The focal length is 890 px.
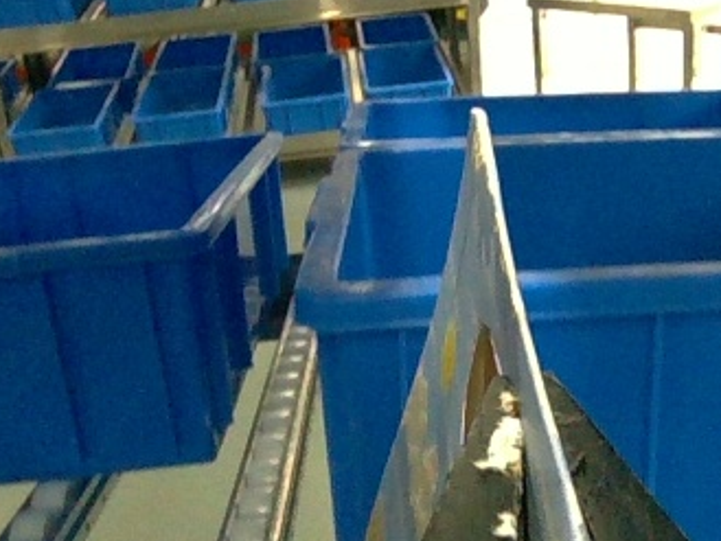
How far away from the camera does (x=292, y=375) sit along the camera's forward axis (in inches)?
32.35

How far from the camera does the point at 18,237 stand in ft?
3.276

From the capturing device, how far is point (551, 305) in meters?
0.327

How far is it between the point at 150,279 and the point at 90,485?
173 millimetres

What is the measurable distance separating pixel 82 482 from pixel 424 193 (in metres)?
0.321

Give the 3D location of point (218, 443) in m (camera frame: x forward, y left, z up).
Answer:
(0.658, 0.101, -0.123)

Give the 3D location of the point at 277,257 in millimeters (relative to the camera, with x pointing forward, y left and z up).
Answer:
(933, 85, 16)

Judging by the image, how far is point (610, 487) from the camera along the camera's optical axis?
0.256ft

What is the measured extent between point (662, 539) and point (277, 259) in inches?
34.16

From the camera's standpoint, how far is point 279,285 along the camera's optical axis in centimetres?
93.4

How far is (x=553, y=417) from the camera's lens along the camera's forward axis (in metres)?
0.086

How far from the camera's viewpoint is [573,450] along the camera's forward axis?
82 millimetres

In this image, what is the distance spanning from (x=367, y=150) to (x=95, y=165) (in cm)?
45.6

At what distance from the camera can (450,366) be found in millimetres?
149

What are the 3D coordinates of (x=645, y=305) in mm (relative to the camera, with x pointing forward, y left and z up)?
(326, -107, -13)

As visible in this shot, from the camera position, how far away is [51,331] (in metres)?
0.598
